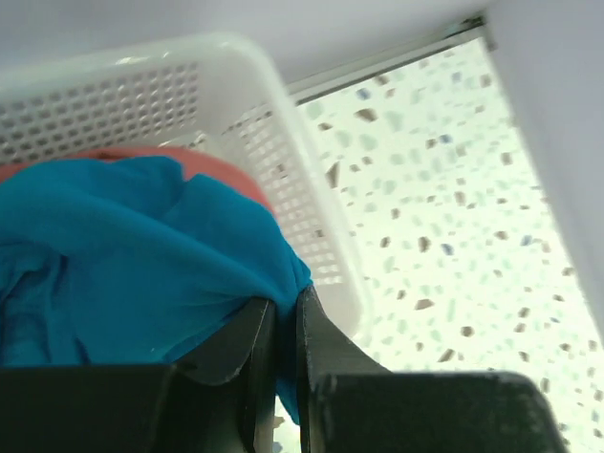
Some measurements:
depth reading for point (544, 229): 533 mm
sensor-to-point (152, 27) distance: 228 mm
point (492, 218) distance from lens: 494 mm
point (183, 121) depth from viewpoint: 319 mm
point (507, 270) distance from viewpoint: 497 mm
